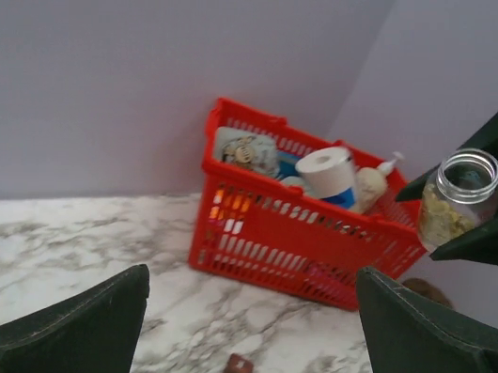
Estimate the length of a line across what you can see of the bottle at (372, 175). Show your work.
True span: about 7.0 cm
Edges: (363, 167), (386, 187)
Apparent span = sqrt((386 - 363)^2 + (187 - 167)^2) = 30 px
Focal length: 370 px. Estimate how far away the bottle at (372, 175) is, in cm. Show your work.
Depth = focal length * true span / apparent span = 370 * 7.0 / 30 = 86.3 cm
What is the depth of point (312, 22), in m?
0.783
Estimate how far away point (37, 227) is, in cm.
62.6
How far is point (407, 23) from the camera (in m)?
0.850
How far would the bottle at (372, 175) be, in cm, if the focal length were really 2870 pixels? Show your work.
Depth = focal length * true span / apparent span = 2870 * 7.0 / 30 = 669.7 cm
